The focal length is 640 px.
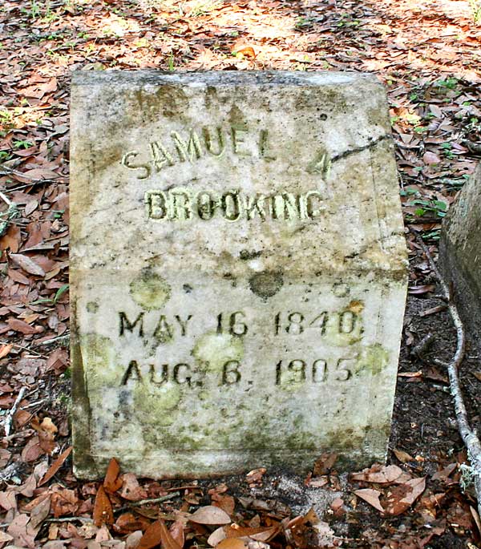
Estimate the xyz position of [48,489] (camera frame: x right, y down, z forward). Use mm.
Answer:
(-744, 833, 2484)

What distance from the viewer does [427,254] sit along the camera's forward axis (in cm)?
387

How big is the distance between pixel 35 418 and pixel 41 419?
24mm

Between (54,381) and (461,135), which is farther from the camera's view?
(461,135)

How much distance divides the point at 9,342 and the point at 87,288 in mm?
1438

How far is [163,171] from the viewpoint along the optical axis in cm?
216

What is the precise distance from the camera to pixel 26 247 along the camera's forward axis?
386cm

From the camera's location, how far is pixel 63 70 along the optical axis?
19.2 ft

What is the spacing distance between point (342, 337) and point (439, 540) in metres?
0.82

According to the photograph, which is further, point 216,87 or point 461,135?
point 461,135

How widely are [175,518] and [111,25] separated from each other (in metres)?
5.73

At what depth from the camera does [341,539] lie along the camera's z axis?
2.30 meters

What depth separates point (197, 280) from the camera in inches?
82.7

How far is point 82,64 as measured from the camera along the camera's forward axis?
5922mm

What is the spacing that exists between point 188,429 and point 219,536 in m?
0.39

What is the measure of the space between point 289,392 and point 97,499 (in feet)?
2.70

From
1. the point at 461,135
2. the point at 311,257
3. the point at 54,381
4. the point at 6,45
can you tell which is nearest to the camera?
the point at 311,257

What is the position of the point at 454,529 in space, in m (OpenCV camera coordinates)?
(0.78, 0.93, 2.35)

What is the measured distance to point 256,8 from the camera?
23.8 ft

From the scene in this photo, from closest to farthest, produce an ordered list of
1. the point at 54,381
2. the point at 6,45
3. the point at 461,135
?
the point at 54,381 < the point at 461,135 < the point at 6,45

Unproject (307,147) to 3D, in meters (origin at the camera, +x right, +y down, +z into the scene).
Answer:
(0.23, -0.44, 2.21)

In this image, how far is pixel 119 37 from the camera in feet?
21.3

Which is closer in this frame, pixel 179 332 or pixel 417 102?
pixel 179 332
